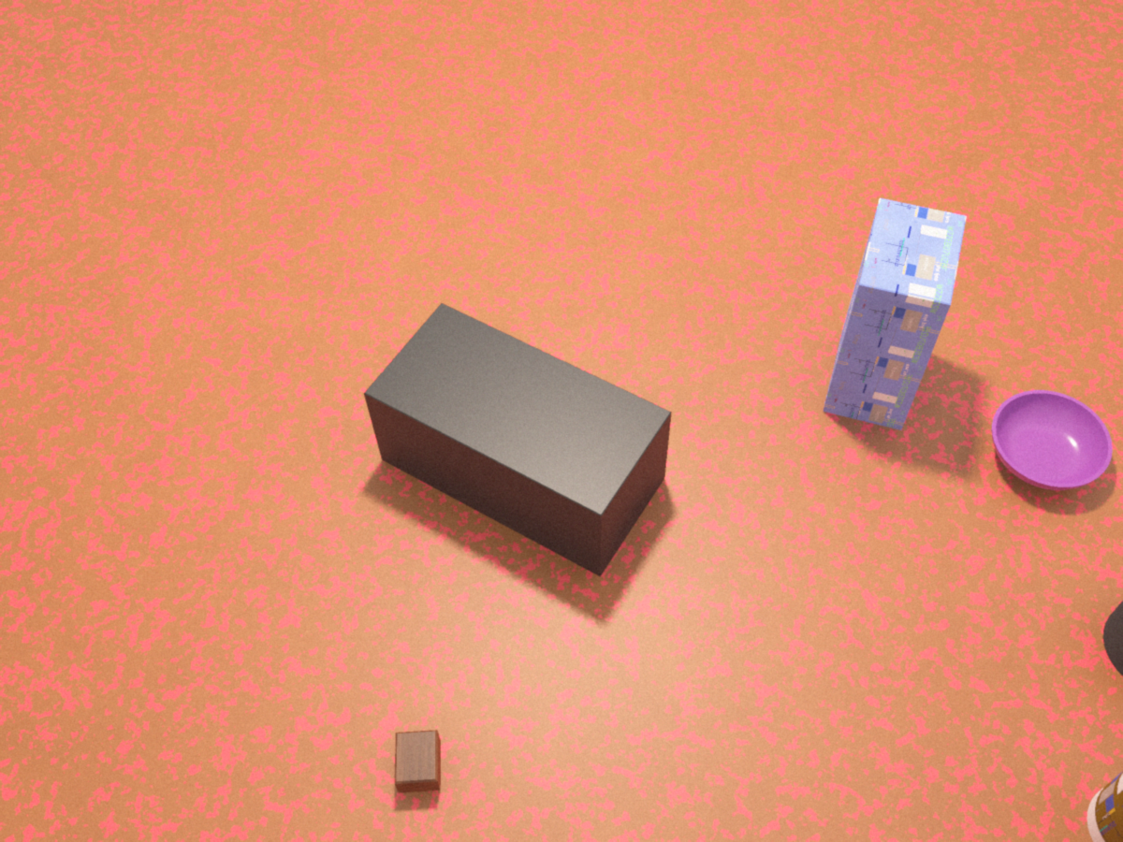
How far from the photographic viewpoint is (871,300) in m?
0.865

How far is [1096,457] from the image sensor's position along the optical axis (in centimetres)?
94.1

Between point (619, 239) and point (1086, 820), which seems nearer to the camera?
point (1086, 820)

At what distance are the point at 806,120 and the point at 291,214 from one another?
1.716 ft

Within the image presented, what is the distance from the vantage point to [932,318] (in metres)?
0.860

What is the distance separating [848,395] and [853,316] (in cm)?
9.7

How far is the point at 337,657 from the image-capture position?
874 millimetres

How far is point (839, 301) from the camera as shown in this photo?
1.057 metres

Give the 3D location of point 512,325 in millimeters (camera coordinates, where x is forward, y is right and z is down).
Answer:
(1049, -44, -86)

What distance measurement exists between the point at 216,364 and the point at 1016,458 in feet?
2.237

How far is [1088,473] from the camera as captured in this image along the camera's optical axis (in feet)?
3.062

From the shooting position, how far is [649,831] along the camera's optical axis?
2.618 ft

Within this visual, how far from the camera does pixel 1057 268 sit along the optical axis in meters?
1.074

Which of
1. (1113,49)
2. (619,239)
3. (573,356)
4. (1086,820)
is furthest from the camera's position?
(1113,49)

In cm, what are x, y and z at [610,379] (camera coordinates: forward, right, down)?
(101.3, 4.2, -3.6)

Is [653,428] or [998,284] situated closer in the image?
[653,428]

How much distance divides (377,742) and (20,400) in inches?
17.80

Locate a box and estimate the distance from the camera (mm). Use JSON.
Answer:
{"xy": [520, 436], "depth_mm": 866}
